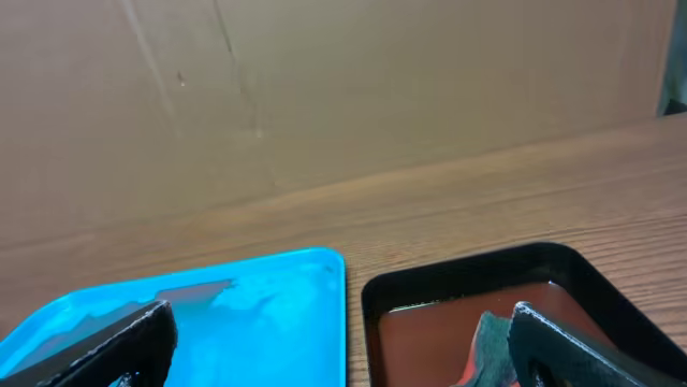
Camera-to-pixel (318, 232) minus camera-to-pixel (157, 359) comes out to 41.6 cm.
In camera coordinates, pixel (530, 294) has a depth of 31.5 cm.
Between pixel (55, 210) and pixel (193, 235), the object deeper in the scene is pixel (55, 210).
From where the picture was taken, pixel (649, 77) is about 56.1 cm away.
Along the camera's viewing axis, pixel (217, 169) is 64.5 cm out.
